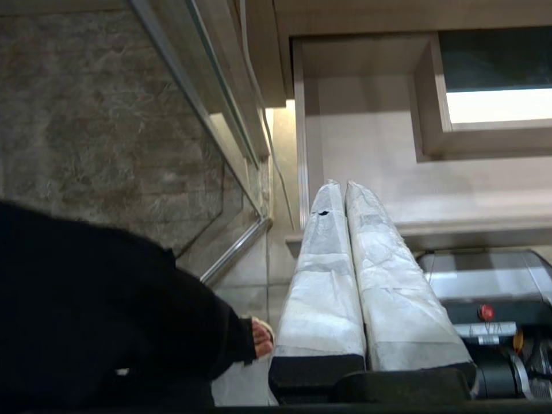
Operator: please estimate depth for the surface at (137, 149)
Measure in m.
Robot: The estimated depth of the surface at (137, 149) from the camera is 0.964 m.
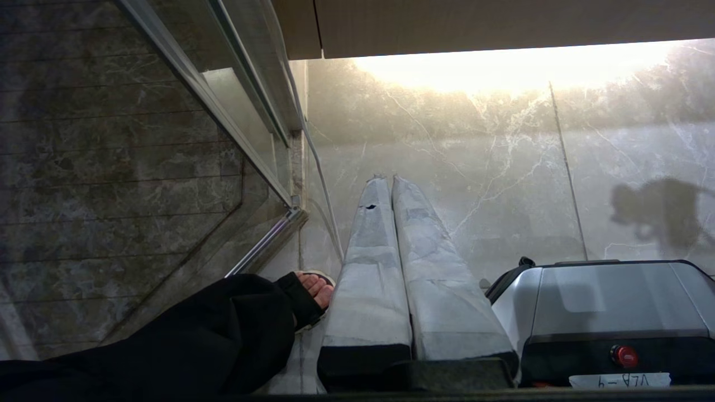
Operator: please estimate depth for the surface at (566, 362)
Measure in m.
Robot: The estimated depth of the surface at (566, 362) from the camera is 0.409 m.
